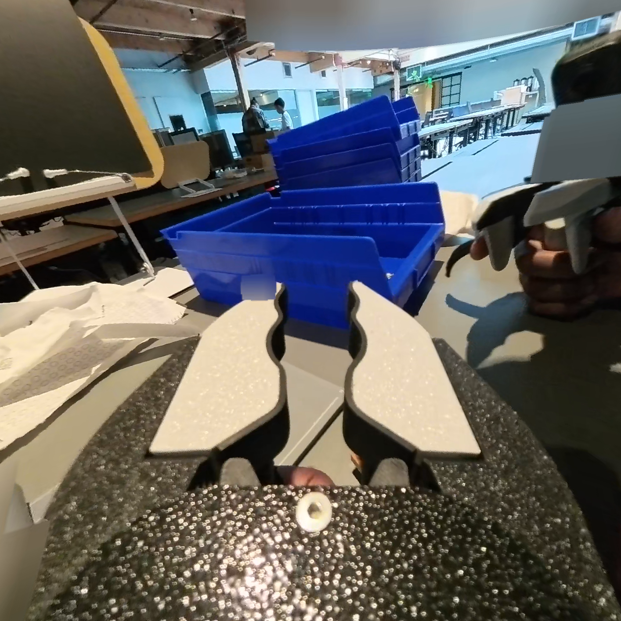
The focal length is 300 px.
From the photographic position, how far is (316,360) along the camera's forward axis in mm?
273

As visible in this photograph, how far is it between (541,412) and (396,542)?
0.204 meters

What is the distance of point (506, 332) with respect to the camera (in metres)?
0.262

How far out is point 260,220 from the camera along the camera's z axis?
0.499 m

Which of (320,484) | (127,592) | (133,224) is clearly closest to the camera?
(127,592)

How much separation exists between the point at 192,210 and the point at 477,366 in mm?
1945

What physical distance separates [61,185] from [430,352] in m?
0.546

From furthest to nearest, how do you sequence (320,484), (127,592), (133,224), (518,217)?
1. (133,224)
2. (518,217)
3. (320,484)
4. (127,592)

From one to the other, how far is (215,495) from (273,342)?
0.162 ft

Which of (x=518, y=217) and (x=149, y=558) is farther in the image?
(x=518, y=217)

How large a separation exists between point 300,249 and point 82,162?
395 millimetres

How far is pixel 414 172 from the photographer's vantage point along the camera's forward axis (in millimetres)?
674

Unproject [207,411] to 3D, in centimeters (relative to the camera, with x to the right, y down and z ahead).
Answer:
(-2.4, 2.4, 7.1)

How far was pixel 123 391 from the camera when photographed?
280 millimetres

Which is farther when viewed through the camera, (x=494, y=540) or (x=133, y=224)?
(x=133, y=224)

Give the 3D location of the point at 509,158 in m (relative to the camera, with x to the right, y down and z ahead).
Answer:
(0.846, -0.646, 1.224)

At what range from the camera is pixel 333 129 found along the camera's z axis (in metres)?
0.590

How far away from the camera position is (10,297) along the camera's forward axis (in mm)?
1371

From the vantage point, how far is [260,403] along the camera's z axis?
7.2cm

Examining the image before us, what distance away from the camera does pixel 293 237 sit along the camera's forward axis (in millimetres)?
262

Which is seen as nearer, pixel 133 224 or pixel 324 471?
pixel 324 471

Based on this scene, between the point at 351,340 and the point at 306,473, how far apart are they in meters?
0.117

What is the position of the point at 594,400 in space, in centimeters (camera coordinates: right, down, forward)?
(18.9, 5.9, 19.1)
